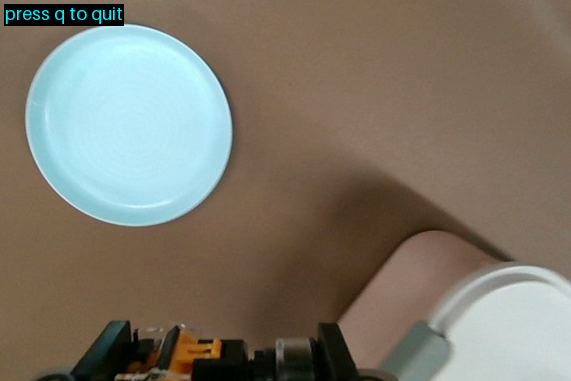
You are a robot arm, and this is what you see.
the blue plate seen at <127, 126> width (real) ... 7.4 inches.
